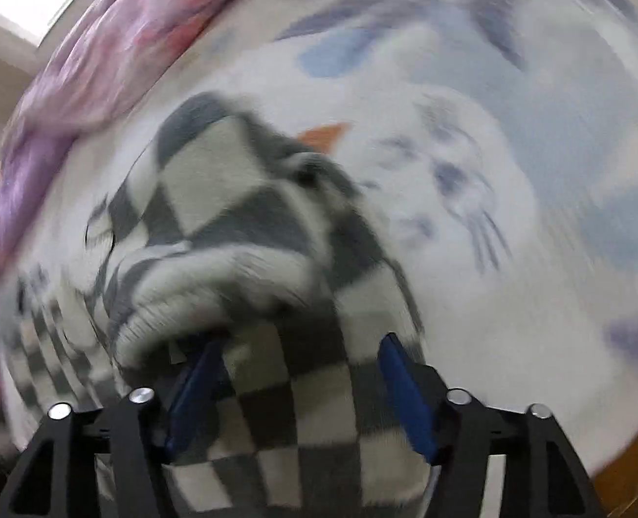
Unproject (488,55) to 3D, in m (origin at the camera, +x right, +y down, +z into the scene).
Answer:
(0.154, -0.179, 0.189)

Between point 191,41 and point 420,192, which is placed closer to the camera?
point 420,192

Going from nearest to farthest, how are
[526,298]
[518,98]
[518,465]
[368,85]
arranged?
[518,465] < [526,298] < [518,98] < [368,85]

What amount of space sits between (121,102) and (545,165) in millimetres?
630

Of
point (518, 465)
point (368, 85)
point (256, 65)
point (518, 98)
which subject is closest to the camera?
point (518, 465)

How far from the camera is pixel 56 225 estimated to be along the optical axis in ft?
1.54

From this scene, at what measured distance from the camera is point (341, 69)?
0.807 ft

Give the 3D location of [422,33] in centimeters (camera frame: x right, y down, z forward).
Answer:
(10.5, -21.8, 21.8)

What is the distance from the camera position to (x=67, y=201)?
1.530 feet

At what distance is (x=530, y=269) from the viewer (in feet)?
0.49

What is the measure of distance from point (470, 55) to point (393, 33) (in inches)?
3.29

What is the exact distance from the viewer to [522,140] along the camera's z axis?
0.17 meters

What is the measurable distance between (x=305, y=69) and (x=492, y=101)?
185 mm

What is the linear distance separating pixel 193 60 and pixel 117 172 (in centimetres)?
21.8

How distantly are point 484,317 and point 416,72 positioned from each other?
201mm

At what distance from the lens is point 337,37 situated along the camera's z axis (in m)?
0.26

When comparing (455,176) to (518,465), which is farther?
(455,176)

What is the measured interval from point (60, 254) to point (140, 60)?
401mm

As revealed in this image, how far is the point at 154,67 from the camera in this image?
1.312 feet

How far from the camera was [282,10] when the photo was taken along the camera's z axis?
1.069ft

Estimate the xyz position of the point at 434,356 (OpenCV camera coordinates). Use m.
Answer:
(0.069, 0.057, 0.163)

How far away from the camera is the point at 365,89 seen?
0.745ft

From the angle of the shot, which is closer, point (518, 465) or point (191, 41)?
point (518, 465)
